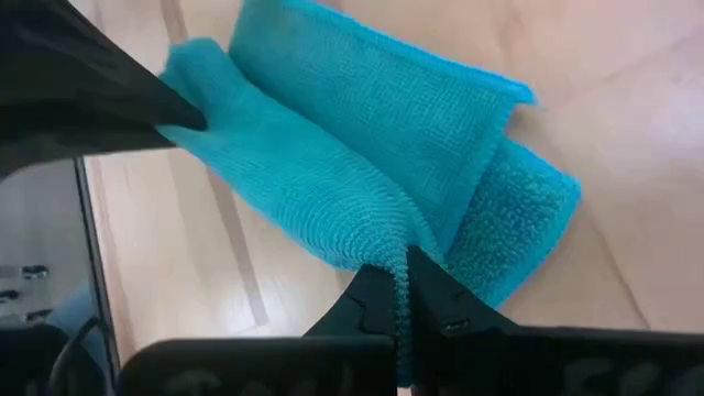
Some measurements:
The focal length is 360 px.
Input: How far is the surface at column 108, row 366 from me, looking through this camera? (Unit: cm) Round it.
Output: ~22 centimetres
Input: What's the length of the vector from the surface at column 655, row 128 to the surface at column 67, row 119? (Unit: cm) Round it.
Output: ~18 centimetres
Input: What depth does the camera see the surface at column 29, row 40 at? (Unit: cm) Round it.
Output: ~10 centimetres
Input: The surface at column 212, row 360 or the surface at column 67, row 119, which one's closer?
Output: the surface at column 212, row 360
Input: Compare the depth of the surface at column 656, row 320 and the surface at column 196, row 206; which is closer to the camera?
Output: the surface at column 656, row 320
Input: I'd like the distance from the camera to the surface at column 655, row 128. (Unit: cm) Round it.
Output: ~9 centimetres
